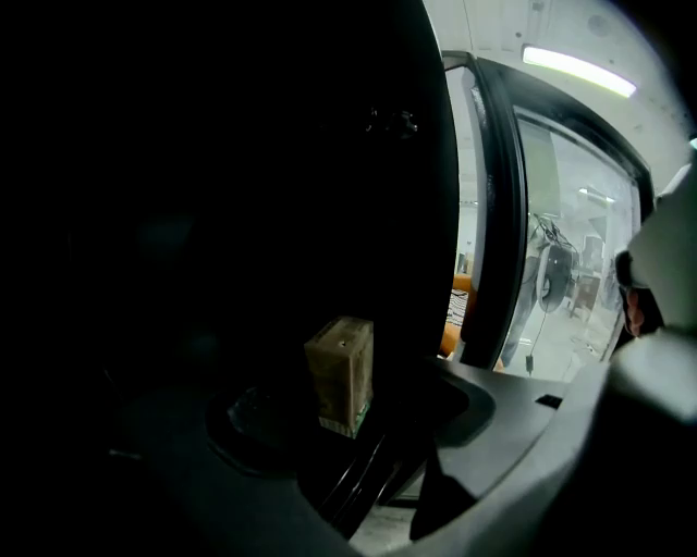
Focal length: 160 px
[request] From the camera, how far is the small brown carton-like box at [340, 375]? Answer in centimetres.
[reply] 8.2
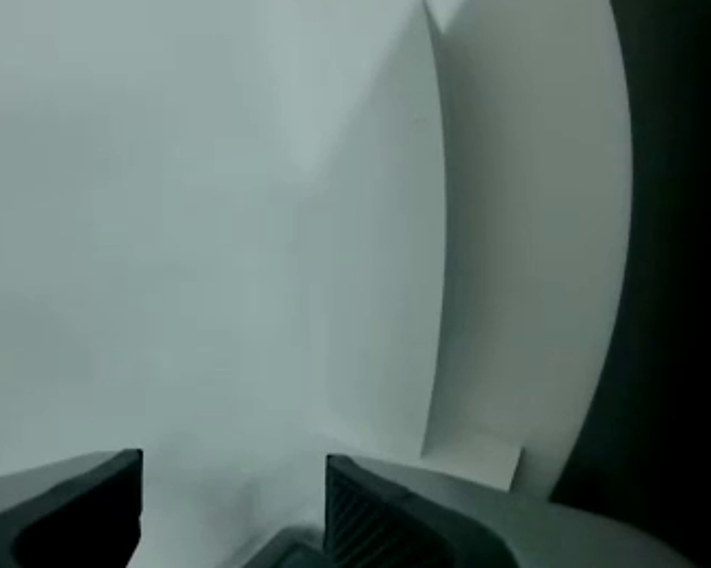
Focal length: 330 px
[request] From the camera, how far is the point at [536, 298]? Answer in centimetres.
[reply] 35.8
